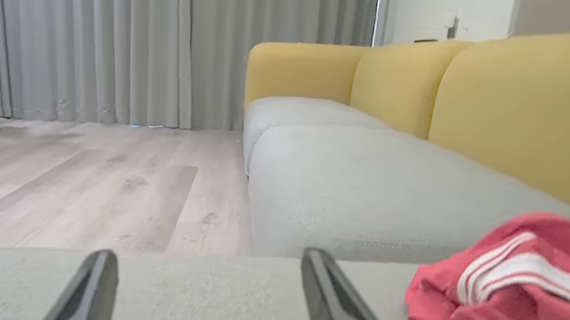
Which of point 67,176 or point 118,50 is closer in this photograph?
point 67,176

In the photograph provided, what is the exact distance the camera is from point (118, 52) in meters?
3.573

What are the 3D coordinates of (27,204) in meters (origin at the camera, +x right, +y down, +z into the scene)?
(-0.969, 0.159, 1.624)

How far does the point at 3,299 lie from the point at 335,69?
8.827ft

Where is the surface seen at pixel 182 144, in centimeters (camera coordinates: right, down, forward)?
(-65.6, -10.0, 298.3)

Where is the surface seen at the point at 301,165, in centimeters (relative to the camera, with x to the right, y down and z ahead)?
(3.4, 1.5, 106.0)

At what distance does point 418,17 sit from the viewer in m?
2.890

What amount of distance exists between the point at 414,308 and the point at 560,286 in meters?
0.098

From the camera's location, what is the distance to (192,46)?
3.633 metres

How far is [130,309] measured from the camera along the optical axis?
340mm

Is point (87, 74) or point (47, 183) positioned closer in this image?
point (47, 183)

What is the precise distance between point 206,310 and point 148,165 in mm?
2146

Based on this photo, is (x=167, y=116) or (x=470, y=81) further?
(x=167, y=116)

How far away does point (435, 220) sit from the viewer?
752 mm

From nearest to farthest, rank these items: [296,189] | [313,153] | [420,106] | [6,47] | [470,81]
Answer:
1. [296,189]
2. [313,153]
3. [470,81]
4. [420,106]
5. [6,47]

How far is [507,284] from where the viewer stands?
0.287 m

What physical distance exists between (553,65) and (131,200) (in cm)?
140.0

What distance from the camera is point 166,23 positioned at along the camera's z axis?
3565 mm

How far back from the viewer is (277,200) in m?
0.883

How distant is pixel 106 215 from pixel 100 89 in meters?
2.281

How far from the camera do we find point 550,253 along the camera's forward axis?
0.305m

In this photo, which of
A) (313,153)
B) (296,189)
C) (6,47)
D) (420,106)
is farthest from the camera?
(6,47)

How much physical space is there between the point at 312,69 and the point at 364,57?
302mm
